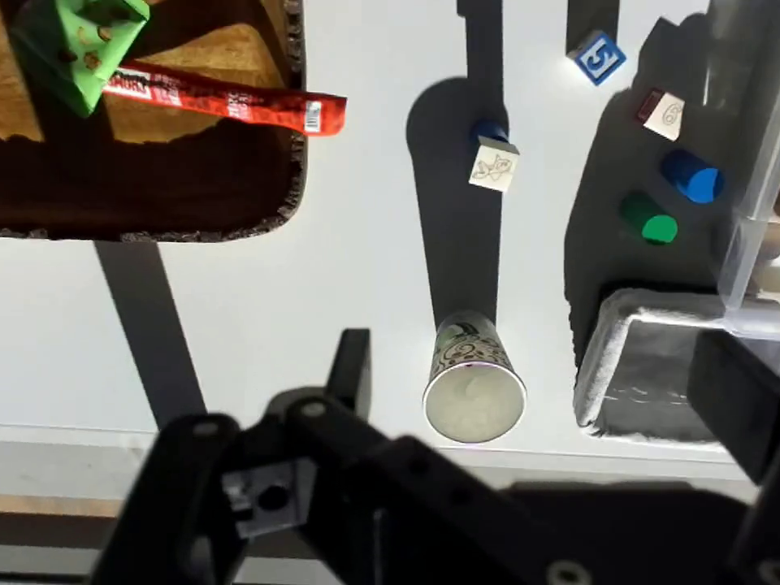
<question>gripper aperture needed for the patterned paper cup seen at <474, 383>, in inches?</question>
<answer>3.2in</answer>
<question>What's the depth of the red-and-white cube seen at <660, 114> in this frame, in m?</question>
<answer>0.475m</answer>
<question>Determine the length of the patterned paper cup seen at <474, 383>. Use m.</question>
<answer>0.118m</answer>
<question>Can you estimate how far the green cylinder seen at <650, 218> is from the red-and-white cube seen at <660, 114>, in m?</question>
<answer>0.082m</answer>
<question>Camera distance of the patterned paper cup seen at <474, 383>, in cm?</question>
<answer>51.4cm</answer>
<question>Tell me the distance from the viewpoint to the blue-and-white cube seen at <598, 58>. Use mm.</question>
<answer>457mm</answer>
